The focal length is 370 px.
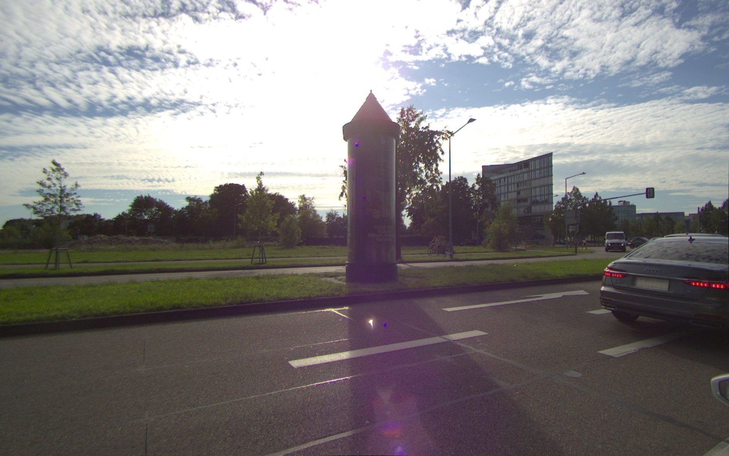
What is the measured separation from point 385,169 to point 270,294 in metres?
4.88

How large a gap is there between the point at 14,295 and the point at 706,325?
11262 mm

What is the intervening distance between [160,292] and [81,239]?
6413 cm

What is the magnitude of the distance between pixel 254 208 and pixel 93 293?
14.6 meters

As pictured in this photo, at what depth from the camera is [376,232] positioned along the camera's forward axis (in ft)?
34.0

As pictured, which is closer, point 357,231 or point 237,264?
point 357,231

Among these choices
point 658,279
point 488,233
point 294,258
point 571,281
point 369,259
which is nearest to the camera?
point 658,279

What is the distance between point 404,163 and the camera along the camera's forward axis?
985 inches

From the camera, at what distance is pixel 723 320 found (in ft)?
15.2

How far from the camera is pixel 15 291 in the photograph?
7.60 m

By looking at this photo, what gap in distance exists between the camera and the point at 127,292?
7.56 meters

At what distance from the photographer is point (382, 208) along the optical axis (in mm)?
10476

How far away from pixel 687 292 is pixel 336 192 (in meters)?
25.3

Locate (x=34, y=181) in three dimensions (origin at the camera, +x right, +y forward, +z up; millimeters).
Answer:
(-15122, 17003, 2167)

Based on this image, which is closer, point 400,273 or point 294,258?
point 400,273

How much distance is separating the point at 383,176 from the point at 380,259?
7.31 feet

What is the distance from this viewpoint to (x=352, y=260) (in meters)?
10.4

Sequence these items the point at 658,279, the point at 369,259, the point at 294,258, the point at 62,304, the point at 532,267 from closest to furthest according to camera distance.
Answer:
1. the point at 658,279
2. the point at 62,304
3. the point at 369,259
4. the point at 532,267
5. the point at 294,258

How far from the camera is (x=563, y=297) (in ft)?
28.3

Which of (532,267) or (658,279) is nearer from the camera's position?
(658,279)

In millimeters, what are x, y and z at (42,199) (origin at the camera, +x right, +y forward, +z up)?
(-15054, 17323, 1399)

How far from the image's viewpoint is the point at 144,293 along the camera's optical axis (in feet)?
23.6

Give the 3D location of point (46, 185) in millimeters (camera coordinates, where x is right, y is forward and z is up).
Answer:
(-14699, 17132, 2006)
